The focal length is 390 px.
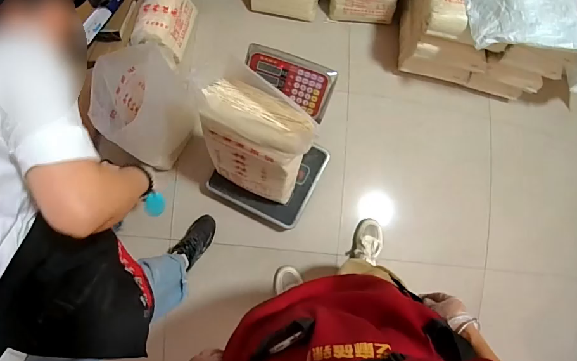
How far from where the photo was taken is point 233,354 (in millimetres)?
528

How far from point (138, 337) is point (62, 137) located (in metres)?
0.491

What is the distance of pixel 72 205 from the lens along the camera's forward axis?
39.8cm

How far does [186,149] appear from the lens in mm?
1401

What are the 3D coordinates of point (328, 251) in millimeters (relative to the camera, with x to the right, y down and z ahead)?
(141, 243, 1340)

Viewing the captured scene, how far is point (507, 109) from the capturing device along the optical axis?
4.909 feet

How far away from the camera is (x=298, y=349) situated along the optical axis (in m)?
0.457

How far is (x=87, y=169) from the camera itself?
1.401 feet

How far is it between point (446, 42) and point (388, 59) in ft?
1.075

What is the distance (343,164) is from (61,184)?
1.090 meters

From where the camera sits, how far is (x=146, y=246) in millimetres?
1322

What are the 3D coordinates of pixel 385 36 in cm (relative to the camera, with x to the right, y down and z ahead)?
(39.6, -59.8, 149.4)

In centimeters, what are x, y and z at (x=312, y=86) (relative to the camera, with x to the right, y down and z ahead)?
(6.4, -24.8, 100.4)

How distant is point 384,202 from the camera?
1.364 m

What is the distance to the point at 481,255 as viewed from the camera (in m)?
1.368
